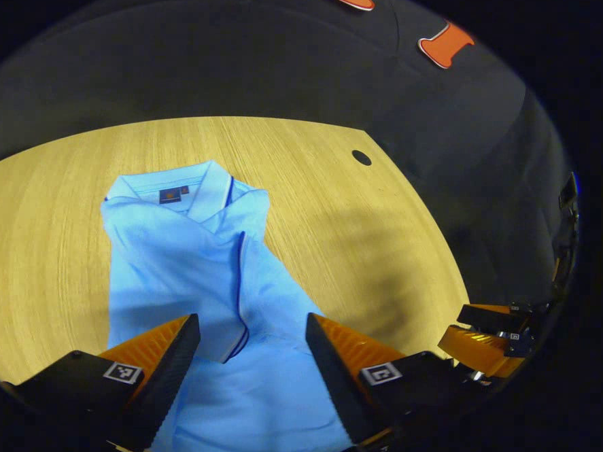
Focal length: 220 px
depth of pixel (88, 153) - 219mm
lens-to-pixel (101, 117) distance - 210mm
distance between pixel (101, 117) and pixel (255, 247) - 379mm
